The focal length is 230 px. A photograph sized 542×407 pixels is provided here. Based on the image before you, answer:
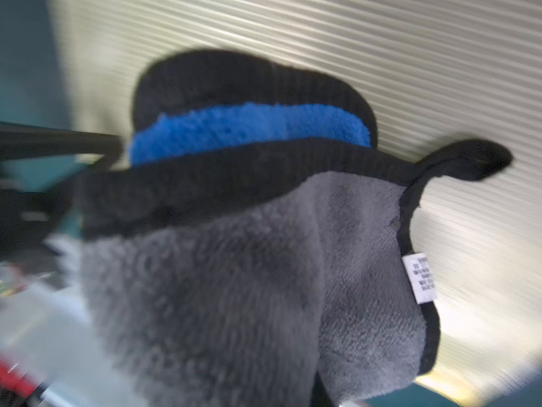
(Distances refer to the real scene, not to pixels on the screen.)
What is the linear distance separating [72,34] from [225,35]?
0.110m

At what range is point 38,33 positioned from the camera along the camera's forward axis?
0.151 metres

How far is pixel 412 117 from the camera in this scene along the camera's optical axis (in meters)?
0.115

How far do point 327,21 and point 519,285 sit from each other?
0.169 metres

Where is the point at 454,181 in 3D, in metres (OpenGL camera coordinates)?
(0.094, 0.011, -0.120)

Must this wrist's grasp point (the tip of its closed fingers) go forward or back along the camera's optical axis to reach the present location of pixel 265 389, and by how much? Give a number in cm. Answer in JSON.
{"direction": "back", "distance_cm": 4.7}

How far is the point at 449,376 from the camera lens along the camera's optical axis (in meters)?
0.177

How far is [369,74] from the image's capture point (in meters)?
0.112

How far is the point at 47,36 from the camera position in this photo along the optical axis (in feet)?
0.492

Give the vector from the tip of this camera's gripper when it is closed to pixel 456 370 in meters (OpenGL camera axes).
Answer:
(0.134, -0.064, -0.077)

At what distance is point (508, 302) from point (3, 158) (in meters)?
0.293

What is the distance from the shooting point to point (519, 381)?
0.160 m

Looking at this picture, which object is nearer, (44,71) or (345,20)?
(345,20)

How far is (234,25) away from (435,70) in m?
0.099

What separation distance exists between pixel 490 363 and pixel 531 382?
0.087 ft

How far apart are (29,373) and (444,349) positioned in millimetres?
788

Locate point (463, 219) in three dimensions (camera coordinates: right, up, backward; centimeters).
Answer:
(10.3, -0.8, -12.5)

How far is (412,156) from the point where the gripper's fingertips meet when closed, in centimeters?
10.6

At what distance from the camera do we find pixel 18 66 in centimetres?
16.7

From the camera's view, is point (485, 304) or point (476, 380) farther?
point (476, 380)

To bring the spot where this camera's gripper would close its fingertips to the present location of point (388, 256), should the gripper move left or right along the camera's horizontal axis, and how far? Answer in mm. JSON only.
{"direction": "right", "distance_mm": 49}

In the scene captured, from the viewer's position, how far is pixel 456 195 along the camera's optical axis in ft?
0.400

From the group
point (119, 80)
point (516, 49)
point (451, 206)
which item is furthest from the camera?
point (119, 80)

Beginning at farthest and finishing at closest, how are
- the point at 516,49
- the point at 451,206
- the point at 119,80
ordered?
the point at 119,80 → the point at 451,206 → the point at 516,49

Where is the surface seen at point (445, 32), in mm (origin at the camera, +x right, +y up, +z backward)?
(75, 69, -100)

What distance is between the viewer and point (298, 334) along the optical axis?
5.7cm

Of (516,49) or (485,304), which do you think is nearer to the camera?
(516,49)
